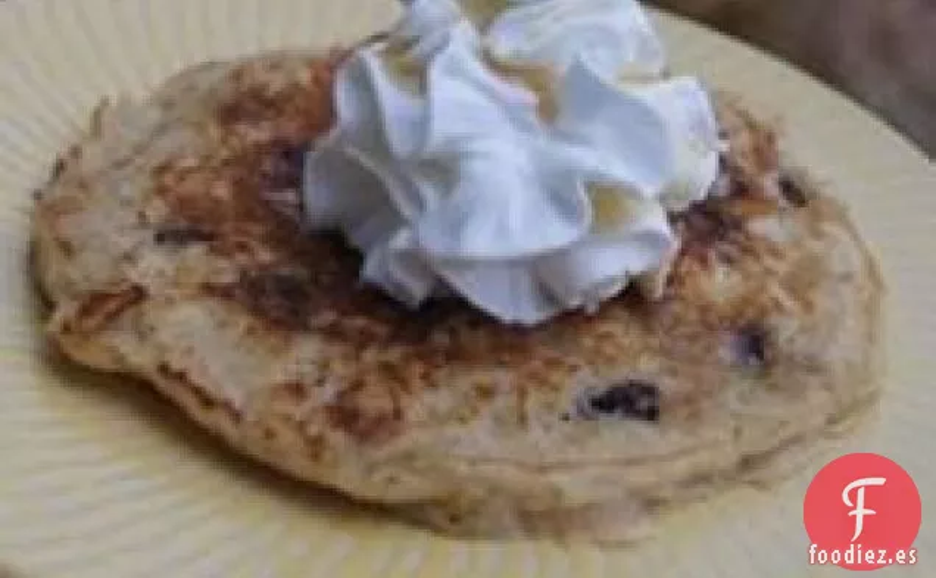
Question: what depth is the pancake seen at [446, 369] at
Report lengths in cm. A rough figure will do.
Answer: 31

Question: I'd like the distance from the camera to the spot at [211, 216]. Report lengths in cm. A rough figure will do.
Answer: 33

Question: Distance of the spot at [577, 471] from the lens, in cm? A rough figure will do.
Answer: 30

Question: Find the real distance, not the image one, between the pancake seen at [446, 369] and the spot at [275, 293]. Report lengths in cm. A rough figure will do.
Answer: 3

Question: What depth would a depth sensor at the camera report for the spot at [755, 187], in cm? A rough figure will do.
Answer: 36

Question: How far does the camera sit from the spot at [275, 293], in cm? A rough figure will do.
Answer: 32

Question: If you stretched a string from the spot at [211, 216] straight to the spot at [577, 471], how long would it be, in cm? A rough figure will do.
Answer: 7

